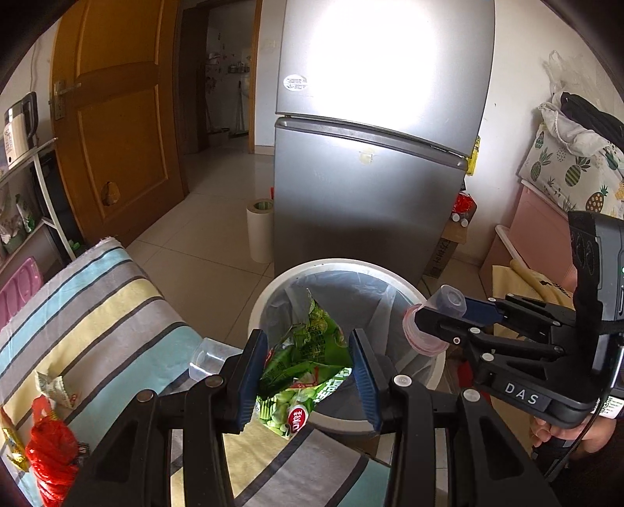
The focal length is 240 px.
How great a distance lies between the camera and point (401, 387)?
0.071 metres

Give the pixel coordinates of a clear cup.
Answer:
[207,359]

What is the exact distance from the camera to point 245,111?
108.97 inches

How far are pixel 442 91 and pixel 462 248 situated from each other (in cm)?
98.7

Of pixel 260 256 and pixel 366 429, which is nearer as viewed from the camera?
pixel 366 429

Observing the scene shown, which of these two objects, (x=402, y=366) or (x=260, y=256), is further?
(x=260, y=256)

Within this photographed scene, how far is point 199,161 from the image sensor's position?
2.039m

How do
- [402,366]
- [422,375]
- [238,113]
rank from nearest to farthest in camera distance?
[422,375] → [402,366] → [238,113]

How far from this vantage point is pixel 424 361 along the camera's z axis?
27.1 cm

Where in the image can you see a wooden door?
(113, 117)

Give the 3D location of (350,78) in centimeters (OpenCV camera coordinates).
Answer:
(8.7, -41.6, 38.3)

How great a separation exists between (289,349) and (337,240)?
57.6 cm

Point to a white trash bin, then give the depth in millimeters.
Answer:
(273, 289), 303 millimeters

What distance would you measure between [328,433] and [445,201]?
21.41 inches

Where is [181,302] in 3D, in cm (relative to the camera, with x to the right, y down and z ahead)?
(-49.8, 11.4, 83.6)

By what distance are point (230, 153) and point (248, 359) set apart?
2.665 metres

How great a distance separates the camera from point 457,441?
0.052 m

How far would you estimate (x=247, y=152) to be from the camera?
89.03 inches

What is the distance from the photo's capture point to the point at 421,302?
0.304 metres

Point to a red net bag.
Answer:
(51, 449)

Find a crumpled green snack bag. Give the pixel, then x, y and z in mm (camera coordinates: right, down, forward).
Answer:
(304, 367), at (-2, 44, 106)

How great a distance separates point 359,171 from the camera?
1.699 ft

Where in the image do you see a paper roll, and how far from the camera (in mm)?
(259, 230), 898 mm
